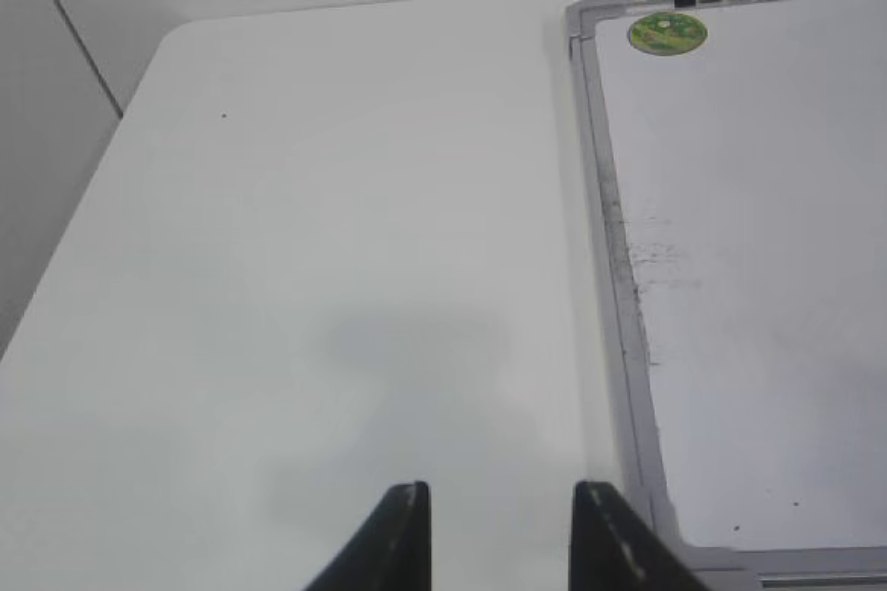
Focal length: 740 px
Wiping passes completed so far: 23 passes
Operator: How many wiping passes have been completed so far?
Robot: So far, 23 passes have been completed.
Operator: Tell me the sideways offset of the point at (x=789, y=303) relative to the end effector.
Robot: Right by 14.8 centimetres.
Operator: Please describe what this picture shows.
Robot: The picture shows a plain white surface beside a grey-framed white panel bearing an oval green sticker and some dark scuff marks, with two dark gripper fingers at the bottom edge.
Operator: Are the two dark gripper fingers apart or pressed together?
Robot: The two gripper fingers are apart.
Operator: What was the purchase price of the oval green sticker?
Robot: Cannot be determined from the photo.
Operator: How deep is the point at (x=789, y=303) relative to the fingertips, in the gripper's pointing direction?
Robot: 26.2 centimetres.
